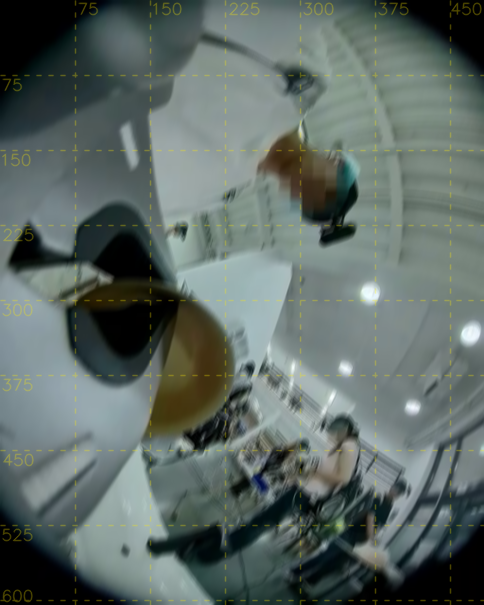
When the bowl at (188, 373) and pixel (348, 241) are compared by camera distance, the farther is pixel (348, 241).
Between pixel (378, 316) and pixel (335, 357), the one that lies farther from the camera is pixel (335, 357).
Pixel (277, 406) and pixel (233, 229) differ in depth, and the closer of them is pixel (233, 229).
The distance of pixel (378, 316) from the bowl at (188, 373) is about 5.33 m.
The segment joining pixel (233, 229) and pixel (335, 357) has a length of 6.12 m.
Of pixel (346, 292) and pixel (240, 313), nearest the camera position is pixel (240, 313).
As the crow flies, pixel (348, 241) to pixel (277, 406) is 5.86 m.
